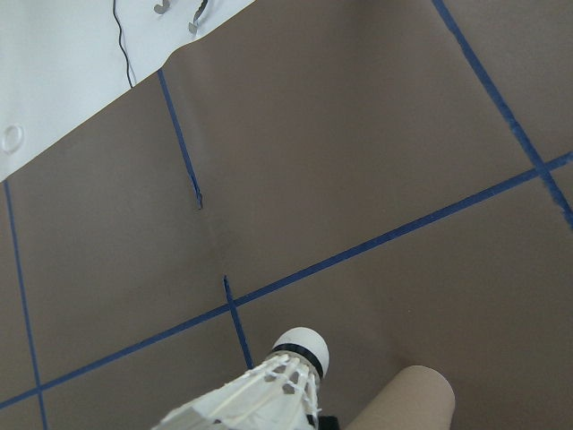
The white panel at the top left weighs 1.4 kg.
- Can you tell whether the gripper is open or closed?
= No, it isn't clear from this view
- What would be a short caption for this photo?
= Wrist camera view of a lined brown surface
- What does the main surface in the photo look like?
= It is a plain brown surface divided up by dark blue lines.
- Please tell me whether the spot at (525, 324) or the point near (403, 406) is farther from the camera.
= spot at (525, 324)
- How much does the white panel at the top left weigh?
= 1.4 kg
